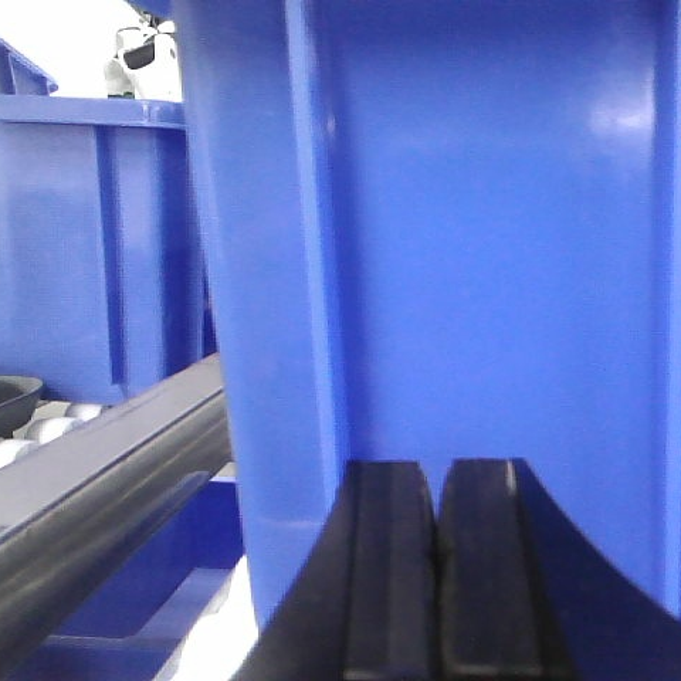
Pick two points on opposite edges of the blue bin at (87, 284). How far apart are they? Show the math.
Actual size ≈ 17.4 cm
Edges: (87, 100), (87, 400)
Apparent size = 400 − 100 = 300 px
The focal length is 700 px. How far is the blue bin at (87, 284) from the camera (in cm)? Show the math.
Distance = focal length × actual size / apparent size = 700 × 17.4 / 300 = 40.6 cm
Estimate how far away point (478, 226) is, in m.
0.15
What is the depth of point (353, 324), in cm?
15.1
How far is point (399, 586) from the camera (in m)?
0.08
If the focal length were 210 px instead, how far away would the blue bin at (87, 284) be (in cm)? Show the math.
Distance = focal length × actual size / apparent size = 210 × 17.4 / 300 = 12.2 cm
